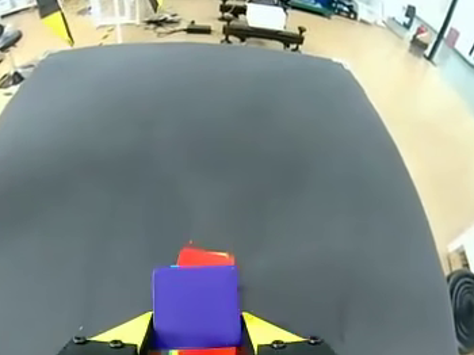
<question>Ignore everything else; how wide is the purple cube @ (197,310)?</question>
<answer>approx. 29 millimetres</answer>
